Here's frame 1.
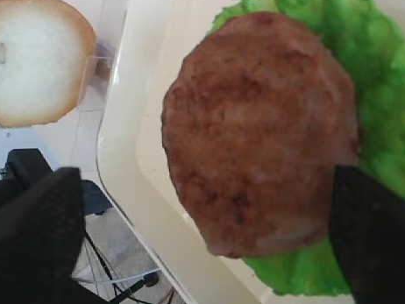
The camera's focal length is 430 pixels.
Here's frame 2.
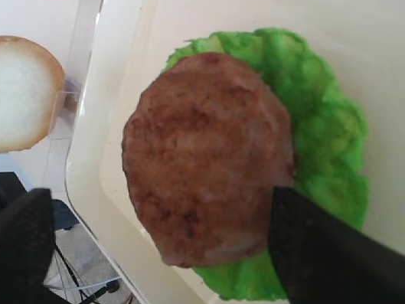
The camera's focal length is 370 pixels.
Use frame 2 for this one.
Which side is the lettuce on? Right
